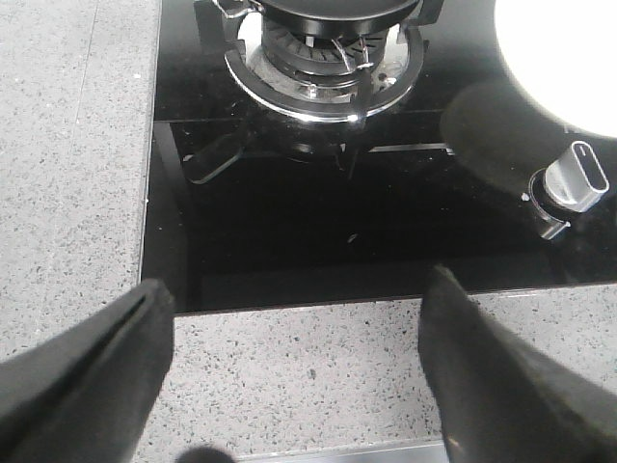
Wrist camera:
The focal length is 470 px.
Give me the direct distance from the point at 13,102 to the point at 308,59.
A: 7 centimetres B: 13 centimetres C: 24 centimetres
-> C
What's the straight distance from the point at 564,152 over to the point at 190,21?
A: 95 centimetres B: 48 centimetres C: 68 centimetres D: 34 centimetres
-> D
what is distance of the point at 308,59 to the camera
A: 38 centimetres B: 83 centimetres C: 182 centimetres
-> A
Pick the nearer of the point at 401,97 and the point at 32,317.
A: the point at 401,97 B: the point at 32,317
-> B
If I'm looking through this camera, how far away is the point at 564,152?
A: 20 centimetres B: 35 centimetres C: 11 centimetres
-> B
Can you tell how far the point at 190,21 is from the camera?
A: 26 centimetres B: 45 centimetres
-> B
